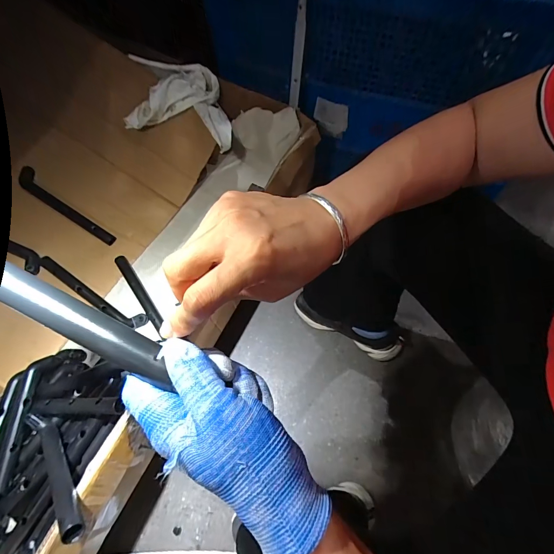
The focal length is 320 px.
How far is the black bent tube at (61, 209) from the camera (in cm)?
70.5
